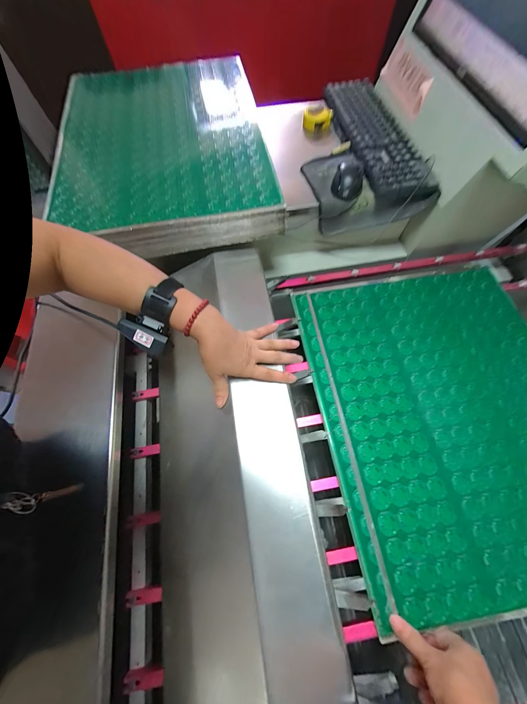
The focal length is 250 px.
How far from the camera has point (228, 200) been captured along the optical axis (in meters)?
0.431

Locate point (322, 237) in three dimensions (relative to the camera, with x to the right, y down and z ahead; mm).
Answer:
(135, -265, 585)

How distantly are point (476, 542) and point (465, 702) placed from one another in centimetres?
17.6

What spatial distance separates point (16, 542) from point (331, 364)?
1.460 feet

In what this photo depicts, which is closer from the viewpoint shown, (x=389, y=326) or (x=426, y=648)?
(x=426, y=648)

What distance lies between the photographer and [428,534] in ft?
1.218

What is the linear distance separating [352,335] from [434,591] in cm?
39.5

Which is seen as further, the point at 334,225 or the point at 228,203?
the point at 334,225

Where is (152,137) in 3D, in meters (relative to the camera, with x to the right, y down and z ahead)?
(-0.222, -0.429, 0.508)

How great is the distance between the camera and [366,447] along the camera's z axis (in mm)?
419

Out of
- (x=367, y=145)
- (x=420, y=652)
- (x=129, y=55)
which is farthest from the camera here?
(x=129, y=55)

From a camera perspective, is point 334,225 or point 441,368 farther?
point 334,225

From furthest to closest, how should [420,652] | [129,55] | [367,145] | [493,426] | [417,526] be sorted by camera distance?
[129,55] > [367,145] > [493,426] > [417,526] > [420,652]

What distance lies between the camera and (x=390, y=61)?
0.639 metres

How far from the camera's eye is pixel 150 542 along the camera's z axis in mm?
386

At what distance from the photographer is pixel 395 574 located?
1.163 ft

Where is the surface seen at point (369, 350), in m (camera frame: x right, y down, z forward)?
(0.202, -0.002, 0.484)

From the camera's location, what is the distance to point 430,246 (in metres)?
0.603

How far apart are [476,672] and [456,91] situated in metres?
0.886

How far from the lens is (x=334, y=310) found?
0.522 meters

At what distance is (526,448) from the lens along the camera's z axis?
41.3 centimetres

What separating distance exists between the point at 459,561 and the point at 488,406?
24.4 centimetres

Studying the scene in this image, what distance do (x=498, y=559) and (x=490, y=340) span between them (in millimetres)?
356
